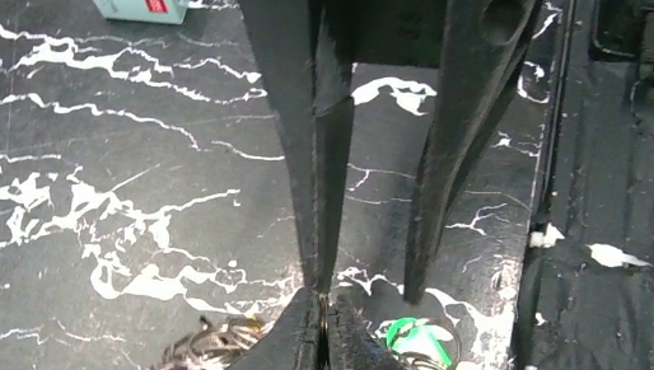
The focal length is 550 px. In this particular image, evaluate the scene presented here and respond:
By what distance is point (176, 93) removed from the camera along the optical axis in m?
0.344

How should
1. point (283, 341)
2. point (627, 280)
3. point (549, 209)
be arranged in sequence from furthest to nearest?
point (549, 209)
point (627, 280)
point (283, 341)

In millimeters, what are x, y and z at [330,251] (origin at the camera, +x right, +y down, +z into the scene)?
(1, 19, 158)

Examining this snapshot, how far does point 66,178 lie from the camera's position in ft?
1.041

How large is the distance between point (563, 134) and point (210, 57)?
0.719 feet

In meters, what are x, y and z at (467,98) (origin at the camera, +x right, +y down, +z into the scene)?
(0.032, -0.019, 0.126)

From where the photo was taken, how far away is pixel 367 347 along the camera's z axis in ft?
0.317

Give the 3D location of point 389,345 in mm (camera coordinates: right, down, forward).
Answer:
(31, 78, 260)

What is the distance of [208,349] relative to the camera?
262mm

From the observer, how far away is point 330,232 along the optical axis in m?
0.155

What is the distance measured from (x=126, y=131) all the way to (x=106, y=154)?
1.9cm

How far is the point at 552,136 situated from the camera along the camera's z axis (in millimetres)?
318

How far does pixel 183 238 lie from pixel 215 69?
0.116 meters

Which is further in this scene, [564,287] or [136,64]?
[136,64]

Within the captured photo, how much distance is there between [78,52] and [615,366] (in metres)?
0.362

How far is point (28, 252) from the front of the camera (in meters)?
0.295

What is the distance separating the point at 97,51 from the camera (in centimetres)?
36.4

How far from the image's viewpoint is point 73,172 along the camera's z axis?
319mm

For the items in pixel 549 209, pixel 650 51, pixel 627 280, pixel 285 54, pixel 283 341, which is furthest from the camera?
pixel 650 51

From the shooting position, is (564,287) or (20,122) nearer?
(564,287)

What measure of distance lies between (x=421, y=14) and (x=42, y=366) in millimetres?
242

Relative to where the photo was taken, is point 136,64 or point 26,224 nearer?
point 26,224

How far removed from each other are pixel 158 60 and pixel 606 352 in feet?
1.007
